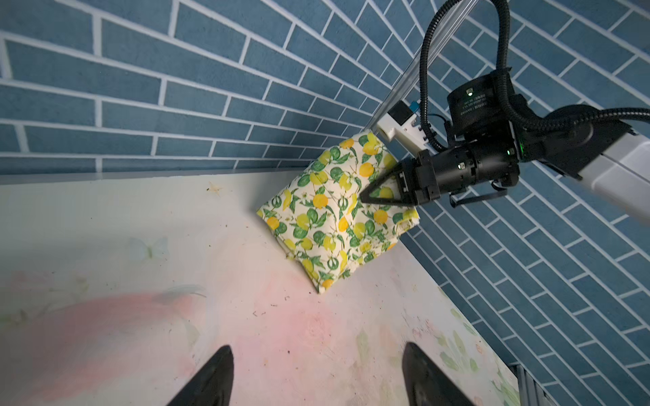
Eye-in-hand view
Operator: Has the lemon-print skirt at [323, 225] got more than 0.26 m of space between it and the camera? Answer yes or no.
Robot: Yes
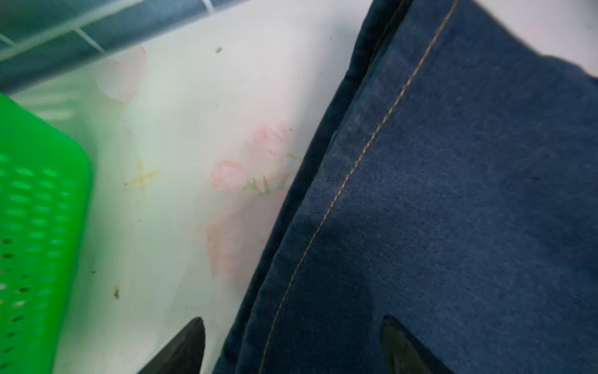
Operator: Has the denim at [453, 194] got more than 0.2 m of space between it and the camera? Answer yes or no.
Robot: No
